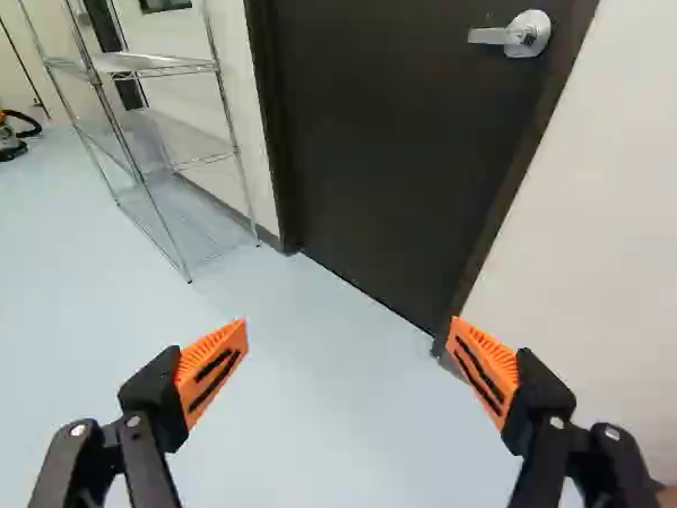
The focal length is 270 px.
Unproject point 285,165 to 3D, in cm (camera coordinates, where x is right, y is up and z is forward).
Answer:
(-23.3, 38.5, 119.4)

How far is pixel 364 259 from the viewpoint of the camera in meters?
1.183

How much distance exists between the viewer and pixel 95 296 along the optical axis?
127.8 centimetres

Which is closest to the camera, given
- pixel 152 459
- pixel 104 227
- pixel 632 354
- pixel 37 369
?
pixel 152 459

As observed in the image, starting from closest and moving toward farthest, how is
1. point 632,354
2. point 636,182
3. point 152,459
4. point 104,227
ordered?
point 152,459 → point 636,182 → point 632,354 → point 104,227

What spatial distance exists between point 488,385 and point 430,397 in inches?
36.87

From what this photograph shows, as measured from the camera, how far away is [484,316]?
2.684ft

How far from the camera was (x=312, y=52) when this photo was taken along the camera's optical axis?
0.868m

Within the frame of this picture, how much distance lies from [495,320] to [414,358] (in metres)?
0.362

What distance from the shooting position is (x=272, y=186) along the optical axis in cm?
123.7

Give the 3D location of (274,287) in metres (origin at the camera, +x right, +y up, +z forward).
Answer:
(-0.318, -0.168, 1.322)

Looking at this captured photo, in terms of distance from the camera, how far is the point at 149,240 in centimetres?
162.1

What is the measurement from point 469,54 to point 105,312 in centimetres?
163.2

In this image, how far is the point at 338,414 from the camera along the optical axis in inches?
34.62

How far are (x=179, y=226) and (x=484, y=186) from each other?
1714 millimetres

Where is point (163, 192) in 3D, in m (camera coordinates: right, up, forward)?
(-1.319, 0.458, 2.045)

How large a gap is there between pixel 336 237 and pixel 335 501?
92.9cm

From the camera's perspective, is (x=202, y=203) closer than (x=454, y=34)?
No

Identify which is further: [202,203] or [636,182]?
[202,203]

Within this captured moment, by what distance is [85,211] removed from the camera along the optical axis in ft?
6.192

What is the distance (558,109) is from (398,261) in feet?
2.154

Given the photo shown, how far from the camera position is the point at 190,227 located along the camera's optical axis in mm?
1699

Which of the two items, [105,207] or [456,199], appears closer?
[456,199]
